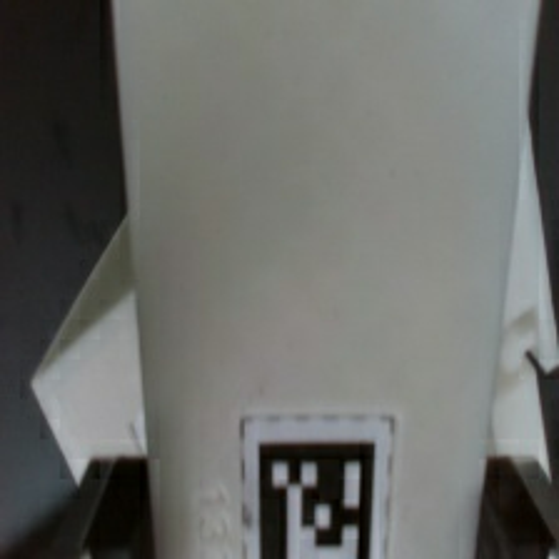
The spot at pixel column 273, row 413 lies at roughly 0.06 m from the camera.
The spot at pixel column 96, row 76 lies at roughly 0.21 m from the camera.
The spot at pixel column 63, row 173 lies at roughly 0.22 m from the camera.
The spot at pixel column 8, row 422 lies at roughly 0.25 m from the camera.
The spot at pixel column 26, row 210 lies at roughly 0.22 m from the camera.
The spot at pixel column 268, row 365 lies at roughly 0.06 m from the camera.
